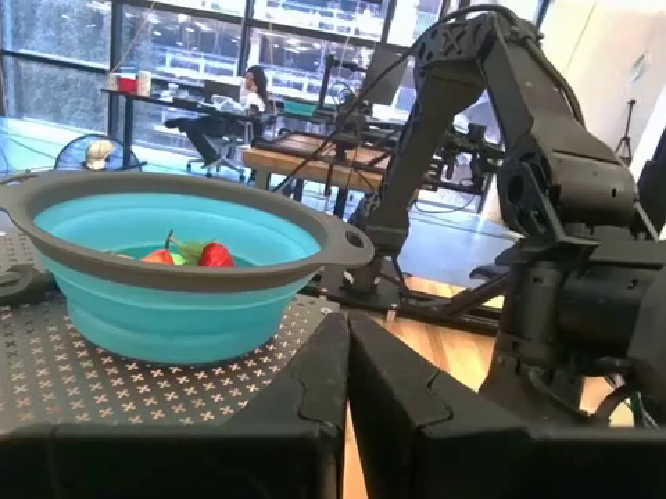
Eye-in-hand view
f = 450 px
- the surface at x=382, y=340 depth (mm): 88
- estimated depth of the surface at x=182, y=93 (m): 3.624
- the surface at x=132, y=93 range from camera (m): 3.510
